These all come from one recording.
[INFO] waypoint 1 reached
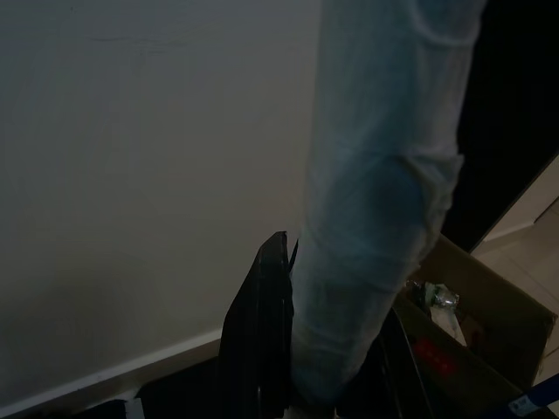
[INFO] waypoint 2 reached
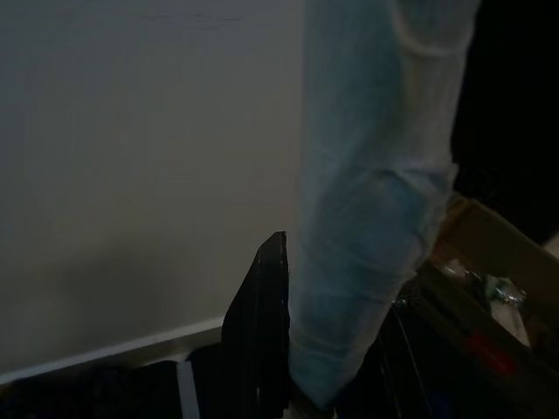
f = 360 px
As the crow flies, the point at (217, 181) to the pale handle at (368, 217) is 35.6 centimetres.
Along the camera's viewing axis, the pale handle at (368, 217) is 6.3 centimetres out.
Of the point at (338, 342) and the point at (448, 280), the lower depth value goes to the point at (338, 342).
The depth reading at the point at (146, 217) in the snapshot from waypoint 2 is 41.3 centimetres.
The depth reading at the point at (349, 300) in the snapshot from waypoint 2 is 6.0 centimetres.
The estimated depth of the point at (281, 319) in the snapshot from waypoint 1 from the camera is 6.8 centimetres.
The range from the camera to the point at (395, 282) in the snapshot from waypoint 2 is 6.4 centimetres.
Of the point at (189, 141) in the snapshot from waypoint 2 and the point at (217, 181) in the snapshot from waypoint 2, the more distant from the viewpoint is the point at (217, 181) in the snapshot from waypoint 2.
